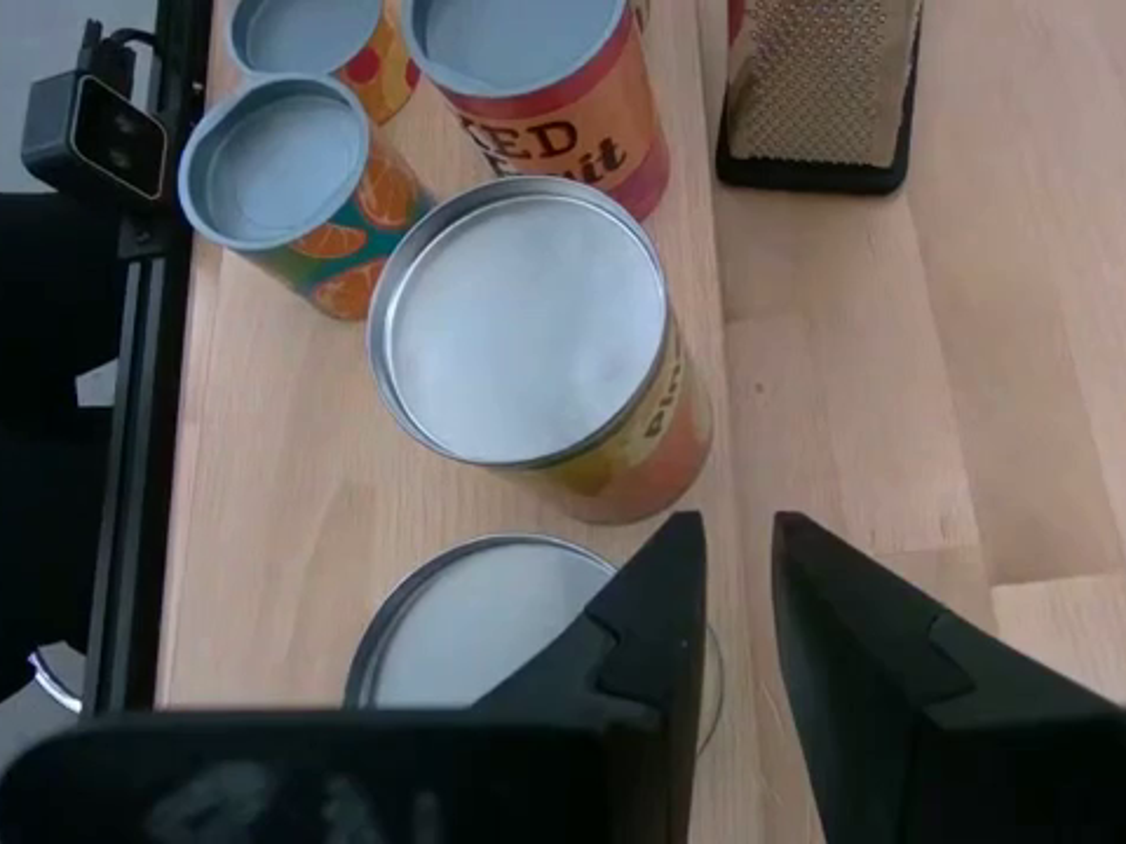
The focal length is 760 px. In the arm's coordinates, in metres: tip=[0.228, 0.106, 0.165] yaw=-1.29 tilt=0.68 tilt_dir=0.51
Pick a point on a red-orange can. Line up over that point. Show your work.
Red-orange can: pixel (543, 87)
Where the gripper would land: (795, 609)
Gap right in the picture ~ -0.054 m
Gap up in the picture ~ 0.126 m
Picture right, in the arm's axes = (cos(yaw), sin(yaw)) = (cos(-1.29), sin(-1.29)) = (0.277, -0.961)
Picture up, in the arm's axes = (-sin(yaw), cos(yaw)) = (0.961, 0.277)
Move = gap right * picture right + gap up * picture up = -0.054 * (0.277, -0.961) + 0.126 * (0.961, 0.277) = (0.106, 0.087) m
New position = tip + move = (0.228, 0.106) + (0.106, 0.087) = (0.334, 0.193) m
Length of the move = sqrt(0.106**2 + 0.087**2) = 0.137 m
Lined up to begin with (within 0.02 m)? 0.137 >= 0.02, so no
